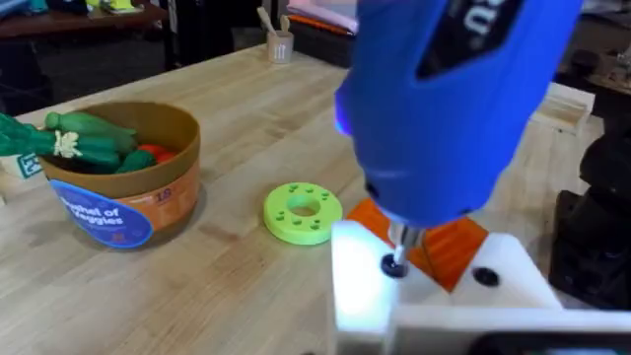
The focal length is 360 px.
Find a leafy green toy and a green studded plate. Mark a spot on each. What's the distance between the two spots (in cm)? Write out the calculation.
Leafy green toy: pixel (80, 122), depth ~ 34.0 cm
Green studded plate: pixel (301, 206), depth ~ 41.7 cm
Offset across the image ~ 22.3 cm
Depth offset = 41.7 - 34.0 = 7.7 cm
Total distance = sqrt(offset across the image**2 + depth offset**2) = sqrt(22.3**2 + 7.7**2) = 23.6 cm
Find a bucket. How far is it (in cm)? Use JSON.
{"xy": [130, 207], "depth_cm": 30.7}
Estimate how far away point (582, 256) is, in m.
0.398
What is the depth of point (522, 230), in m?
0.445
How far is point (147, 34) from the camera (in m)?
3.497
